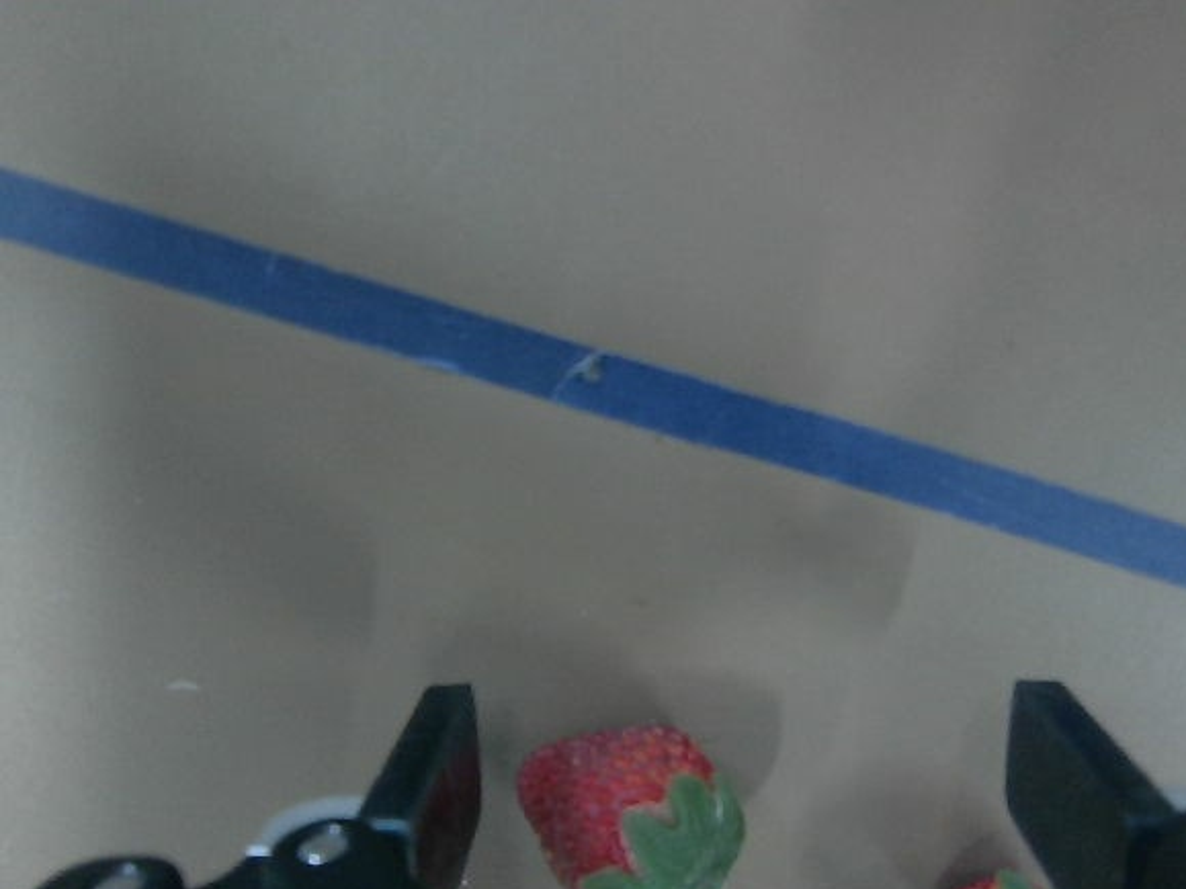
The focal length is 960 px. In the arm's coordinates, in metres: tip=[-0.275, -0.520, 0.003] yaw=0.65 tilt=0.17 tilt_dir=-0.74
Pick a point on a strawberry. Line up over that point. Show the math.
Strawberry: pixel (636, 816)
Spot straight below the gripper: (738, 703)
Gap right in the image ≈ -0.017 m
Gap up in the image ≈ -0.002 m
Image right, in the arm's axes = (cos(yaw), sin(yaw)) = (cos(0.65), sin(0.65)) = (0.796, 0.605)
Image up, in the arm's axes = (-sin(yaw), cos(yaw)) = (-0.605, 0.796)
Move = gap right × image right + gap up × image up = -0.017 × (0.796, 0.605) + (-0.002) × (-0.605, 0.796) = (-0.012, -0.012) m
Goal = tip + move = (-0.275, -0.520) + (-0.012, -0.012) = (-0.287, -0.532) m
Length of the move = √((-0.012)² + (-0.012)²) = 0.017 m
Lined up to begin with (within 0.02 m)? 0.017 < 0.02, so yes
